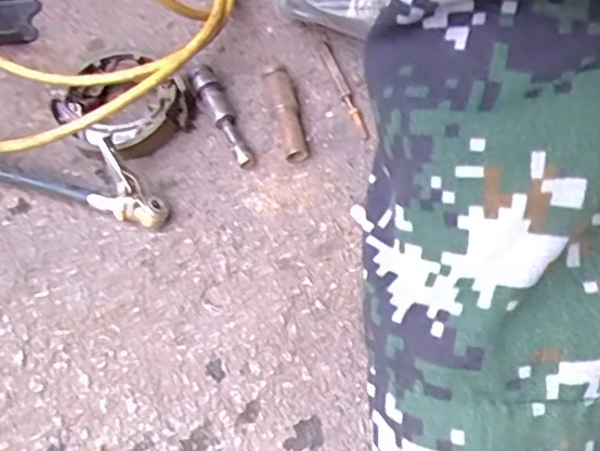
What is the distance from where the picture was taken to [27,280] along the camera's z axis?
1.435ft

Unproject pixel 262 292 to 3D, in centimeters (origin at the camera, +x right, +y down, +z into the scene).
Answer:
(-2.6, 4.6, 43.2)

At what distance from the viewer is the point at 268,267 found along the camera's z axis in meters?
0.440

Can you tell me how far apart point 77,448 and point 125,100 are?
0.742ft

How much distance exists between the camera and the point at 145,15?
1.755 ft

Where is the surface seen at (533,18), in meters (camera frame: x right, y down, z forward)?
(0.072, -0.064, 0.194)

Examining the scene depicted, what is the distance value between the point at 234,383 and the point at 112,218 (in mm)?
148

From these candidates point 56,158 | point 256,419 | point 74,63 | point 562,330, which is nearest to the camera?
point 562,330

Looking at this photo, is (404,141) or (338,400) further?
(338,400)

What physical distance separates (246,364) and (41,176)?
21.4cm

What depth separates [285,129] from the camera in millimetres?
468

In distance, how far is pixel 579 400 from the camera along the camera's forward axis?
19.5 centimetres

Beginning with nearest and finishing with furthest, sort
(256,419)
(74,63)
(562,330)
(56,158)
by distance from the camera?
(562,330) < (256,419) < (56,158) < (74,63)

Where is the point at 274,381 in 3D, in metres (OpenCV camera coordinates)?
(-0.016, 0.100, 0.405)

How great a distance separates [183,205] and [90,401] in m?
0.149

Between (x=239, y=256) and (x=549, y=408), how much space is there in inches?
10.98

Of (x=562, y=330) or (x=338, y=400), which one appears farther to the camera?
(x=338, y=400)

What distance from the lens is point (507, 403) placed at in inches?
7.57

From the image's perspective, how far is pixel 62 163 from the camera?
1.555 feet

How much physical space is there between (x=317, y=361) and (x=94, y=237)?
18.2cm

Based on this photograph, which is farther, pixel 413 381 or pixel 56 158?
pixel 56 158

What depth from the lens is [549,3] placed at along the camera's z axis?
0.193 meters

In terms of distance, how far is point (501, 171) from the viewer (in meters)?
0.189
